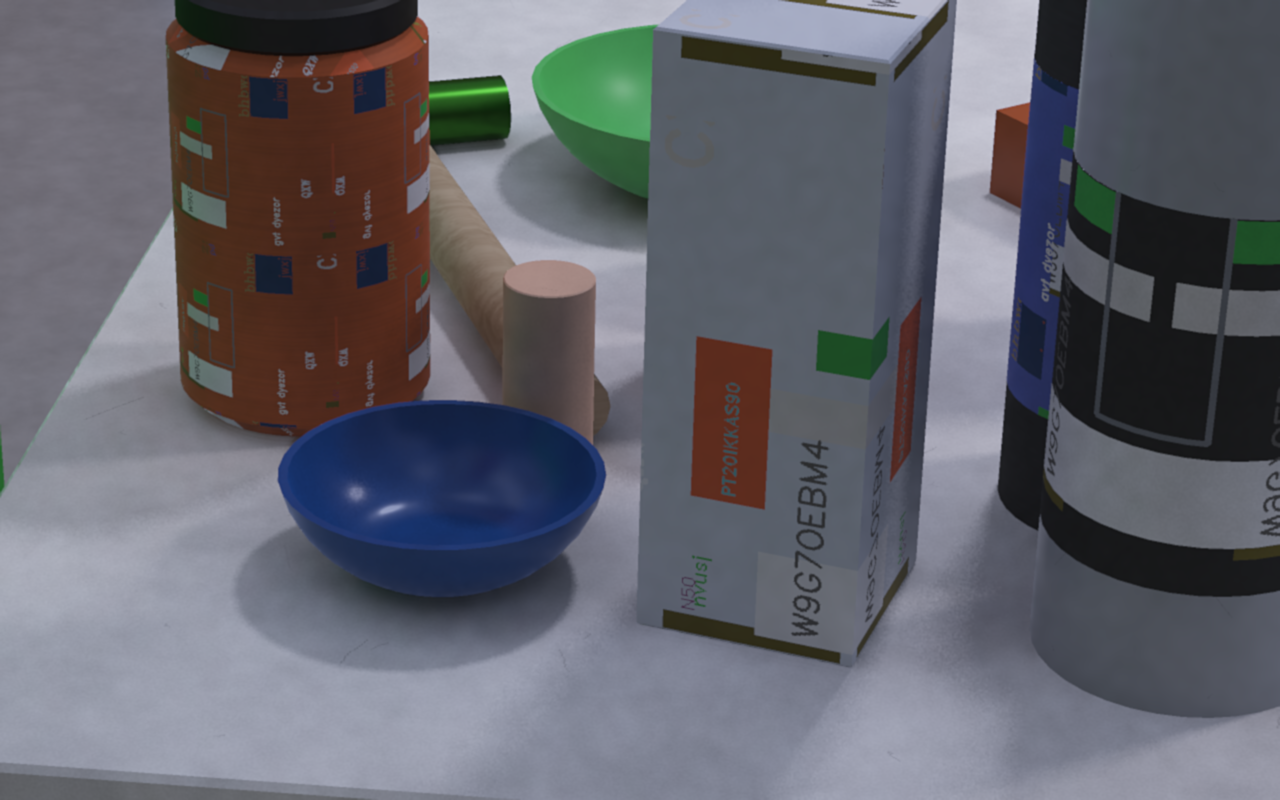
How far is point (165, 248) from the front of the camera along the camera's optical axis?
1.18m

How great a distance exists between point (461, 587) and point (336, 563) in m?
0.04

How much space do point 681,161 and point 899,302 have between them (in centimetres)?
7.8

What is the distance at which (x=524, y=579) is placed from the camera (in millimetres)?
955

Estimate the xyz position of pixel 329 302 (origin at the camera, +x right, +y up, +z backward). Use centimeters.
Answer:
(-10.2, 3.2, -101.3)

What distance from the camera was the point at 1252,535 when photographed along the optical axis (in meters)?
0.87

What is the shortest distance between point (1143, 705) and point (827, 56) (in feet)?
0.70

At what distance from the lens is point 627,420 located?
3.465 feet

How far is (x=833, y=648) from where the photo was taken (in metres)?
0.91

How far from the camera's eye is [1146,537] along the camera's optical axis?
87.1 centimetres

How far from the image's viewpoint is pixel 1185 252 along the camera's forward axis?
83.2 cm

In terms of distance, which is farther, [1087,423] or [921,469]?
[921,469]

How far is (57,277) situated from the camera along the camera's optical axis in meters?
3.11

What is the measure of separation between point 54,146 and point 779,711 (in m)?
2.66

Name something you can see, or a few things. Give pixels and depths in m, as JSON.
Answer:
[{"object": "bowl", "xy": [441, 493], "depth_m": 0.989}]

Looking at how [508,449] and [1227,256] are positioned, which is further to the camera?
[508,449]

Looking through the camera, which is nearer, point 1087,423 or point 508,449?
point 1087,423

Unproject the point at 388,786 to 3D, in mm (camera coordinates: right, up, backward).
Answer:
(-69, -106, -848)
